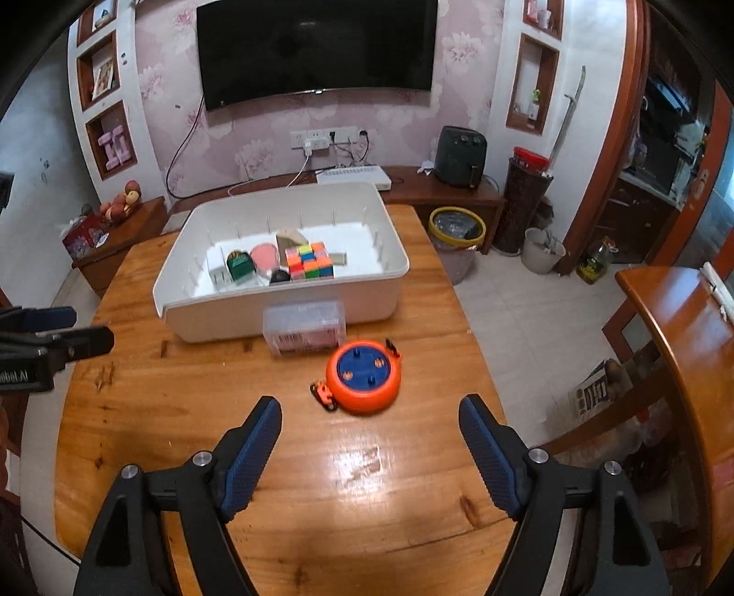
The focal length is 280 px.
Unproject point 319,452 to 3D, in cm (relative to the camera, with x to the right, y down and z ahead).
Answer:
(-5.1, 12.6, 25.6)

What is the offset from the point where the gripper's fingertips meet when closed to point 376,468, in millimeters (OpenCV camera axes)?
(4, 102, 119)

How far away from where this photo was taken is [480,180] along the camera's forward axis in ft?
3.987

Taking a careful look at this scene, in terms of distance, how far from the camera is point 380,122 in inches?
45.71

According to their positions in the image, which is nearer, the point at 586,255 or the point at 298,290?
the point at 298,290

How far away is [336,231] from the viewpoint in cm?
47.3

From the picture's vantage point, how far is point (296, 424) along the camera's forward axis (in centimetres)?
27.3

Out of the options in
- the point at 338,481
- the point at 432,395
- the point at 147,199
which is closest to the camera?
the point at 338,481

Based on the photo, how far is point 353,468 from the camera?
0.813 feet

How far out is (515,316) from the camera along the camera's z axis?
122.2cm

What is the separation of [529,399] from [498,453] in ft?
3.593

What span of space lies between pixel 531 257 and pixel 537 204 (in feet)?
1.000

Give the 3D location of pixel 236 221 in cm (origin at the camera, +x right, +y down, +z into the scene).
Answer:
(-23.5, -17.9, 43.2)

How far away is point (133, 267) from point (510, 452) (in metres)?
0.654

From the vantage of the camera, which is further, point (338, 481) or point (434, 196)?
point (434, 196)

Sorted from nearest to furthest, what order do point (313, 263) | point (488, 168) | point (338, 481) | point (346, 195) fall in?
point (338, 481), point (313, 263), point (346, 195), point (488, 168)

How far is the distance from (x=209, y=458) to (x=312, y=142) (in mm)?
1462

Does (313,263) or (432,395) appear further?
(313,263)

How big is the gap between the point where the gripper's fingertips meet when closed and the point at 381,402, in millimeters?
141

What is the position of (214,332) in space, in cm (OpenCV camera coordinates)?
(-19.3, 1.0, 30.9)

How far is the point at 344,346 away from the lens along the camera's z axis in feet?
0.957

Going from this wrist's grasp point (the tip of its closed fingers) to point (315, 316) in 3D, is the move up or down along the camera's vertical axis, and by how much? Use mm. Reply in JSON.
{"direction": "up", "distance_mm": 45}

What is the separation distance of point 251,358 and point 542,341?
4.080ft

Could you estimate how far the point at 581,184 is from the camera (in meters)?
1.070

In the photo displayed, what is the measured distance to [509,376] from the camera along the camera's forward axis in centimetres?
103.1

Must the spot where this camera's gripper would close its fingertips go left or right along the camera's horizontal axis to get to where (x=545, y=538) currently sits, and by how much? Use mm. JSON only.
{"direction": "right", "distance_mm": 39}

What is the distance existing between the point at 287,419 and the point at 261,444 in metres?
0.201
